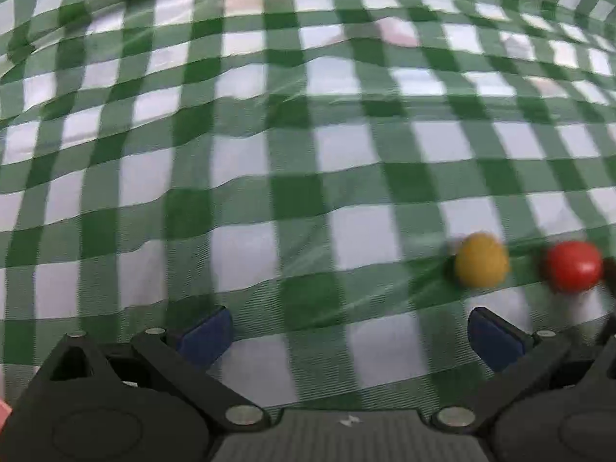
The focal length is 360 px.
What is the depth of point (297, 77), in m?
0.223
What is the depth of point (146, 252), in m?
0.162
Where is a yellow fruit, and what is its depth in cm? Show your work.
Position in the image: (482, 259)
Edges: (481, 232), (481, 290)
Span in the image = 290 - 232 = 58 px
True span ~ 2.9 cm
Depth = focal length * true span / span in the image = 360 * 2.9 / 58 = 18.0 cm
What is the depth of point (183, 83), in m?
0.214
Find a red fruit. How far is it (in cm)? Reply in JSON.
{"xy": [573, 266], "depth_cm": 17.4}
